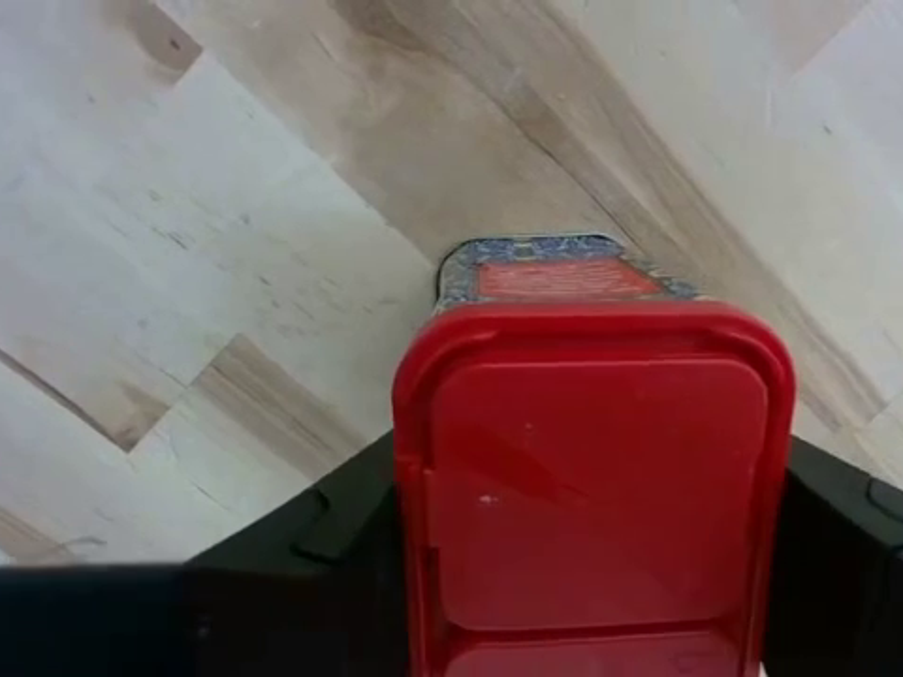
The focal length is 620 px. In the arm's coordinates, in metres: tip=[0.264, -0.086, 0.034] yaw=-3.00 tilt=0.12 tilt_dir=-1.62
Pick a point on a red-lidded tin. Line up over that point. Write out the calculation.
Red-lidded tin: pixel (597, 388)
Spot straight below the gripper: (584, 437)
Error right in the picture ≈ -0.004 m
Error up in the picture ≈ 0.022 m
Picture right, in the arm's axes = (cos(yaw), sin(yaw)) = (cos(-3.00), sin(-3.00)) = (-0.990, -0.141)
Picture up, in the arm's axes = (-sin(yaw), cos(yaw)) = (0.141, -0.990)
Move = error right × picture right + error up × picture up = -0.004 × (-0.990, -0.141) + 0.022 × (0.141, -0.990) = (0.007, -0.021) m
New position = tip + move = (0.264, -0.086) + (0.007, -0.021) = (0.271, -0.107) m
Distance to move = √(0.007² + (-0.021)²) = 0.022 m
Already lined up (within 0.02 m)? 0.022 ≥ 0.02, so no
